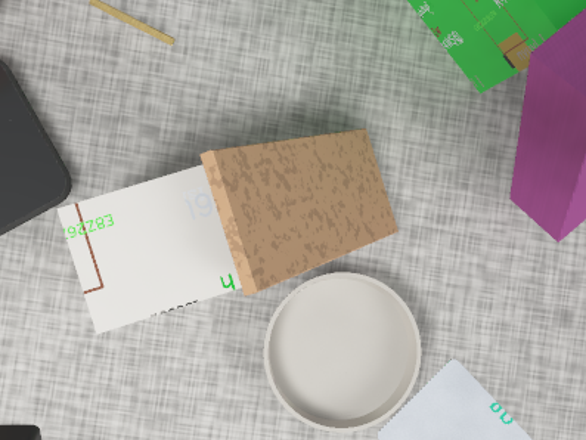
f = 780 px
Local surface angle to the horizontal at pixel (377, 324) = 0°
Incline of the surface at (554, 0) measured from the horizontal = 0°
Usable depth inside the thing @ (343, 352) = 1.0cm
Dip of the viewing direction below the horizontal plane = 83°
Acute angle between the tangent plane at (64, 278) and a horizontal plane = 0°
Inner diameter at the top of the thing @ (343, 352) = 7.0cm
